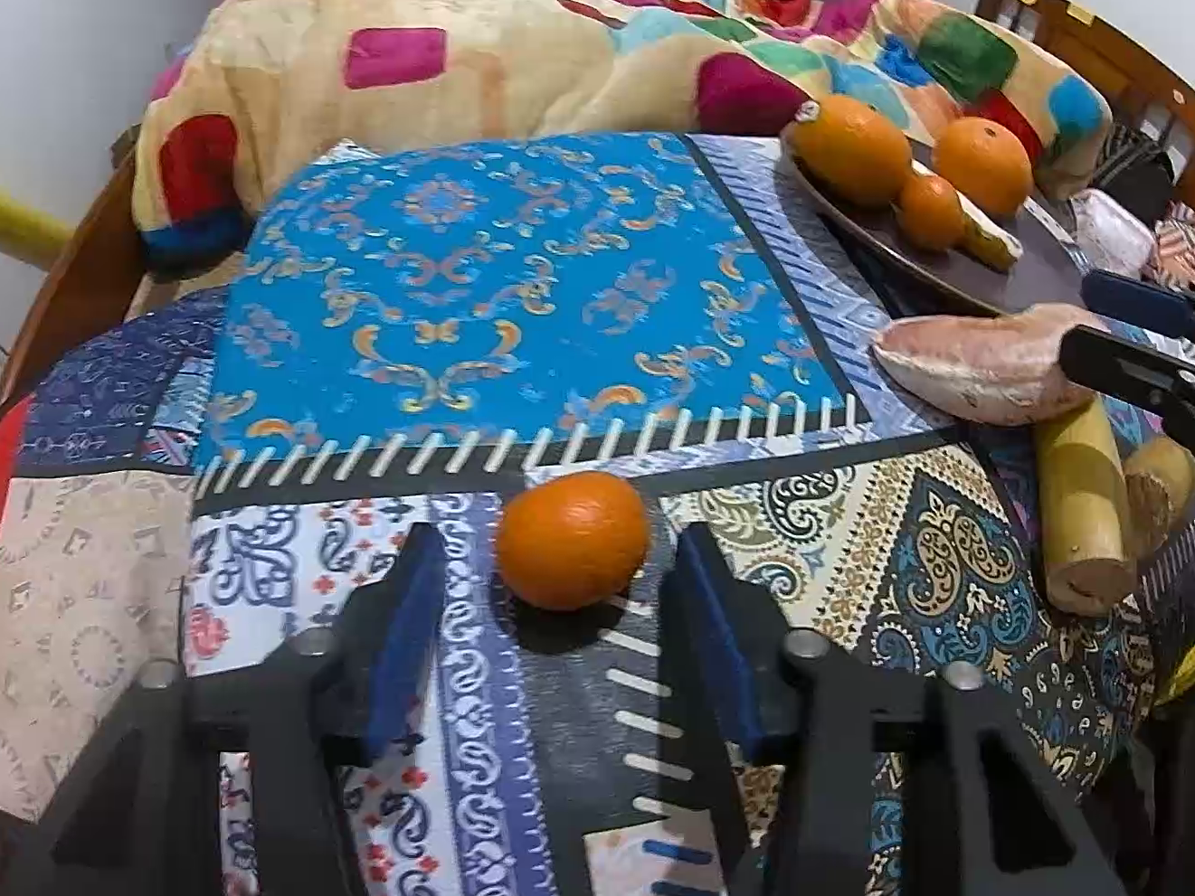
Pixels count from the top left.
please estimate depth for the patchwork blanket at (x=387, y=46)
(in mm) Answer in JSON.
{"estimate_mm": 410}
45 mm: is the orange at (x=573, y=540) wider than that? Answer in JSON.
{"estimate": false}
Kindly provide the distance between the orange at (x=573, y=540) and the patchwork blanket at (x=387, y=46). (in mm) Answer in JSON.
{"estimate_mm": 488}
